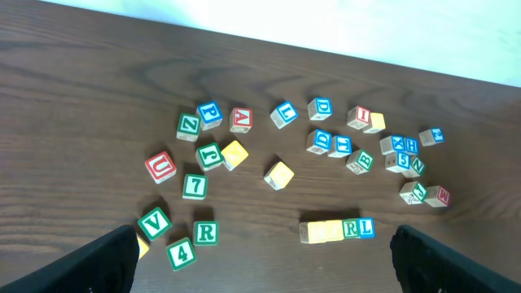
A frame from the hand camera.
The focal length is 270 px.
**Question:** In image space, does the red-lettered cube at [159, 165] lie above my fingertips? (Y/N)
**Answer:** Y

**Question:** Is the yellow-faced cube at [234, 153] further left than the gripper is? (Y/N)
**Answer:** Y

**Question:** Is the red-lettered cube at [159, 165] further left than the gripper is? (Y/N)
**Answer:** Y

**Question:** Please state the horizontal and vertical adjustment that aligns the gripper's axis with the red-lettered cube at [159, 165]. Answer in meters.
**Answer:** left: 0.135 m, down: 0.103 m

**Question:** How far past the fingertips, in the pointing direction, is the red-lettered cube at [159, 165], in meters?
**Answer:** 0.231 m

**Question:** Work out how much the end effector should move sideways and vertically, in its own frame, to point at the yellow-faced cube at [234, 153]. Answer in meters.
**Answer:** left: 0.041 m, down: 0.107 m

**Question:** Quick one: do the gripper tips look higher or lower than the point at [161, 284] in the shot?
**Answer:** higher

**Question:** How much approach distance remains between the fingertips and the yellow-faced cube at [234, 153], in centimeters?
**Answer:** 27.3 cm

